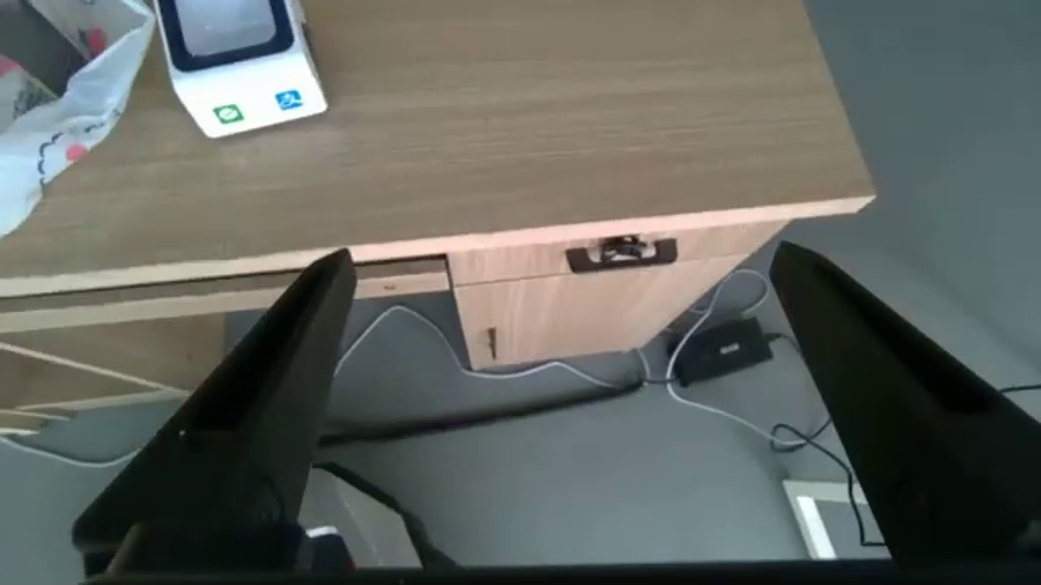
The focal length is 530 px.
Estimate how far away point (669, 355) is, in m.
1.176
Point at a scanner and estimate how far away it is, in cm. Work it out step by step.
Location: (235, 57)
Opposite edges: (169, 74), (305, 40)
Apparent size = √((305 - 169)² + (74 - 40)²) = 140 px
Real size ≈ 9.6 cm
Depth = focal length × real size / apparent size = 530 × 9.6 / 140 = 36.3 cm
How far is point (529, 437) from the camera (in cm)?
107.7
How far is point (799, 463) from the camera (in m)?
1.113
